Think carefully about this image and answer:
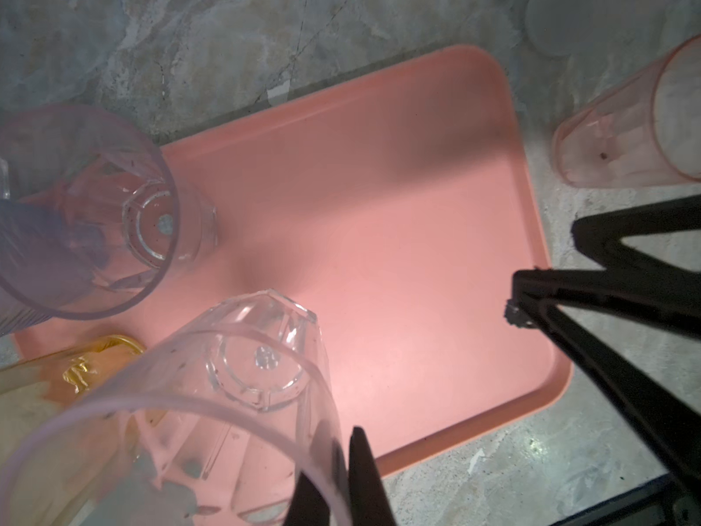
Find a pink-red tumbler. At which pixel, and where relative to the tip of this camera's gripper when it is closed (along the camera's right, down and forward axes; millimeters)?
(658, 114), offset (172, -128, 77)

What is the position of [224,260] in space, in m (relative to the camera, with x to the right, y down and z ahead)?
(-0.093, -0.001, 0.214)

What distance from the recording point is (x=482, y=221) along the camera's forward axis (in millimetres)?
238

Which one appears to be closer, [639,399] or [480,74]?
[639,399]

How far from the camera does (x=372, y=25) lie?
218mm

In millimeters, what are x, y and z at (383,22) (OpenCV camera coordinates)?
(23, -164, 219)

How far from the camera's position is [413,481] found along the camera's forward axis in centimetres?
24.8

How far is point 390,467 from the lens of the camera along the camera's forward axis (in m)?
0.24

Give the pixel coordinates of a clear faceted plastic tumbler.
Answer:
[238,386]

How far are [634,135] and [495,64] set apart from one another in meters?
0.10

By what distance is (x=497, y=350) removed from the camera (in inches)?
9.79

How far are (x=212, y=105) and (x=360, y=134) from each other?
0.11 meters

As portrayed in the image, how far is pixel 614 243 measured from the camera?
13.4cm

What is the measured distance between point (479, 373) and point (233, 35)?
0.997 feet

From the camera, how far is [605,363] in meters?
0.10

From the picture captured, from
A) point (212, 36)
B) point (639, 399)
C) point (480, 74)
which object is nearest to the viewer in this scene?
point (639, 399)

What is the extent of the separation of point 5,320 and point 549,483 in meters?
0.39

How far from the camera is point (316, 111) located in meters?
0.21

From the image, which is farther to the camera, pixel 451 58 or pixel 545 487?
pixel 545 487
